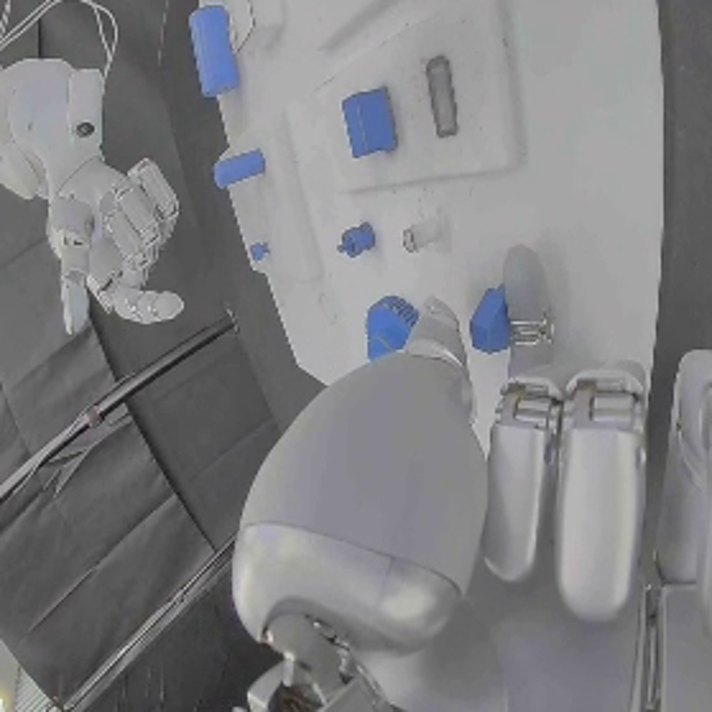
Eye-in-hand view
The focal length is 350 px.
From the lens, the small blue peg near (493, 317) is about 125 mm away.
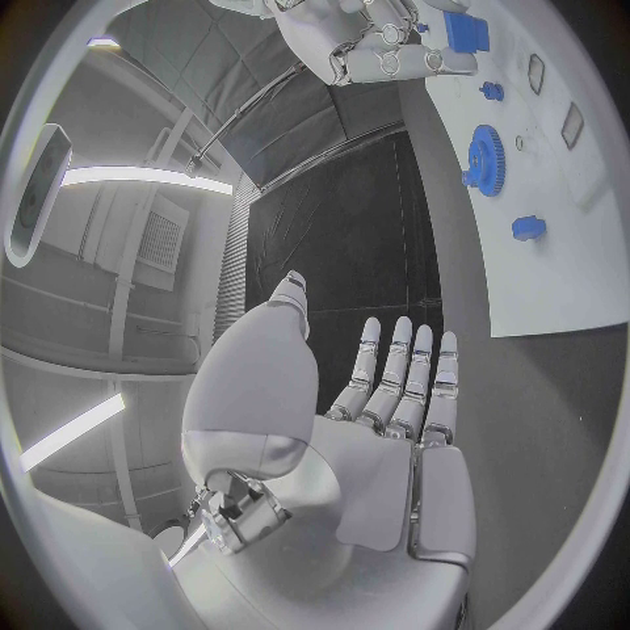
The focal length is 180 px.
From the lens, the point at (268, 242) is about 1246 mm away.
